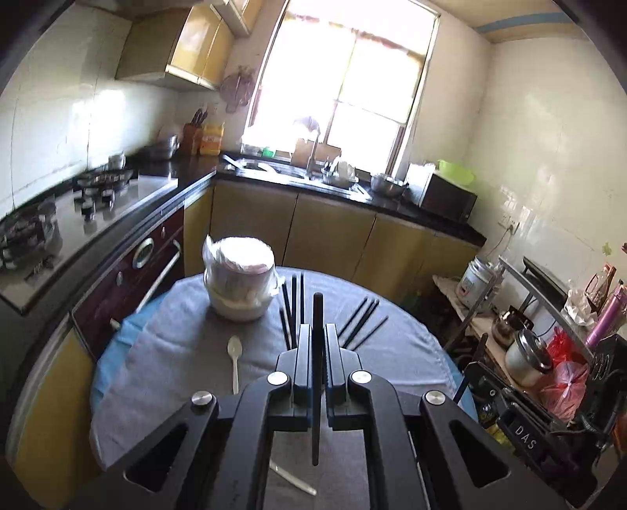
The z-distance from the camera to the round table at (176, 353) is 0.418 m.
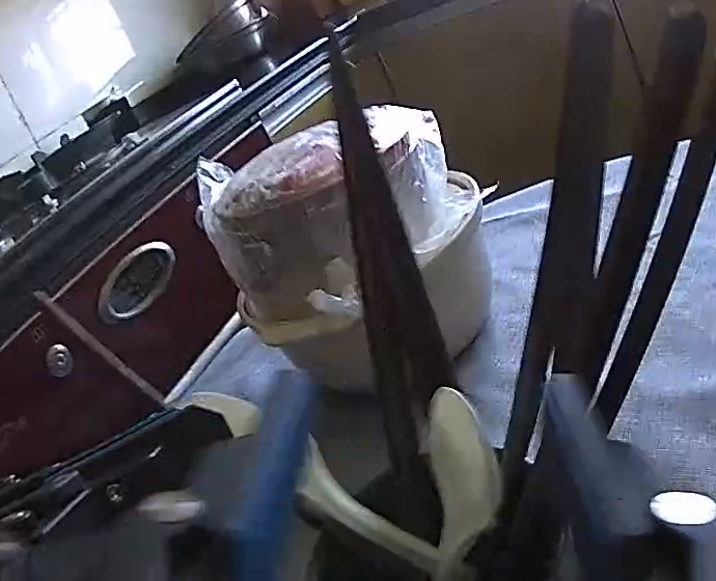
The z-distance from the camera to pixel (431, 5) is 0.986 m.
